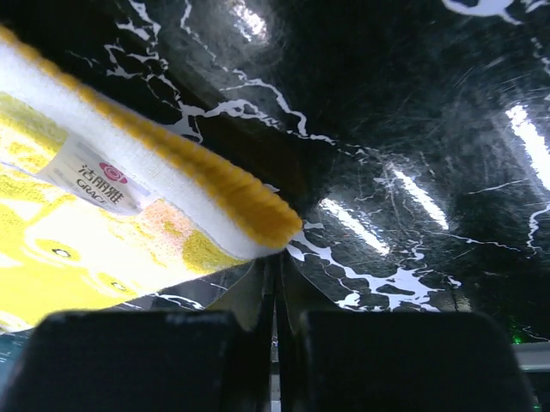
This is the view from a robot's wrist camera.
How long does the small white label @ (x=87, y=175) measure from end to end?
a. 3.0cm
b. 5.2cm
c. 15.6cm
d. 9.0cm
a
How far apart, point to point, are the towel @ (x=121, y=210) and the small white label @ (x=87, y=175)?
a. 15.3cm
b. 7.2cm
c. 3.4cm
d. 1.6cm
d
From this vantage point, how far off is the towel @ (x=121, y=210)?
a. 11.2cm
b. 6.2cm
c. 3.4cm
a
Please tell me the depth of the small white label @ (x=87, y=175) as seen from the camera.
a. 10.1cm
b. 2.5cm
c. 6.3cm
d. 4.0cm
a
